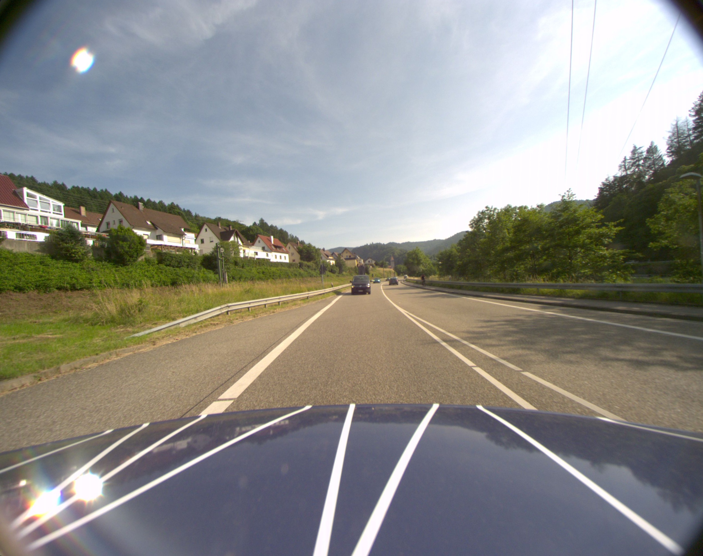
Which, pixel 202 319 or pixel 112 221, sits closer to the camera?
pixel 202 319

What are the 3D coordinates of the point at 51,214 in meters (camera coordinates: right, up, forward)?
(-40.88, 8.99, 33.48)

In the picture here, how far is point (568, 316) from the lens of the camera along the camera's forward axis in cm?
929

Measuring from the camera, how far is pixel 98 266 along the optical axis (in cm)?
2730

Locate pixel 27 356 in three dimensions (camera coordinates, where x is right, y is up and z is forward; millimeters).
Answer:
(-6649, -1543, 5051)

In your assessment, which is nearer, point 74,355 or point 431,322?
point 74,355

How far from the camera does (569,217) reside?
18.8 m

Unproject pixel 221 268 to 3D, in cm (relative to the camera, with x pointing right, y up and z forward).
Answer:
(-1800, 166, 3387)

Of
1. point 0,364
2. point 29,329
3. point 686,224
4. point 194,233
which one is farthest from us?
point 194,233

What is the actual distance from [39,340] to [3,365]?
7.85 feet

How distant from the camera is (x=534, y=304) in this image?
12639mm

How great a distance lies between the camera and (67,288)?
21992 mm

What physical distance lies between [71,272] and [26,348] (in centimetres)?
2648

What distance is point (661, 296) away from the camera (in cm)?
940

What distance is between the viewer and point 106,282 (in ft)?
82.0

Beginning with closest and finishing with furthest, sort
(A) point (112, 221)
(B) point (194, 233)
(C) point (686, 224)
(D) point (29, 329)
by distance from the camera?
(D) point (29, 329) → (C) point (686, 224) → (A) point (112, 221) → (B) point (194, 233)

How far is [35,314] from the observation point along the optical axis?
18.2 metres

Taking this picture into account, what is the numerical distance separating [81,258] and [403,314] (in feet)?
111

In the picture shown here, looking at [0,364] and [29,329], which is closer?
[0,364]

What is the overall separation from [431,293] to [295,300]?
12.8 m

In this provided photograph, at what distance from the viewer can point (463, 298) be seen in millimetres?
17163

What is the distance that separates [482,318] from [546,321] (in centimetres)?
202

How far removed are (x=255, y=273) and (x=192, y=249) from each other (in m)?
12.4
